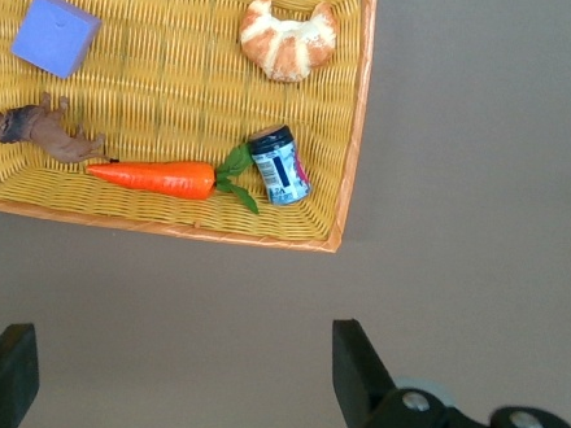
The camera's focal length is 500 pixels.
The hand-frame displacement from the fingertips to the purple block at pixel (56, 33) is 14.4 centimetres left, 13.1 centimetres up and 34.0 centimetres forward.
The hand-frame displacement from the fingertips to the yellow basket at pixel (166, 84) is 4.4 centimetres left, 8.1 centimetres up and 41.1 centimetres forward.
The hand-frame displacement from the fingertips to the small bottle at pixel (273, 147) is 7.0 centimetres right, 1.6 centimetres up and 36.8 centimetres forward.
The hand-frame displacement from the fingertips to the small brown toy animal at pixel (30, 123) is 17.9 centimetres left, 4.2 centimetres up and 35.6 centimetres forward.
The left/right gap between the gripper fingers and the carrot at pixel (183, 179) measures 2.5 centimetres left.
The gripper's remaining advance to be level with the carrot at pixel (183, 179) is 38.2 centimetres.
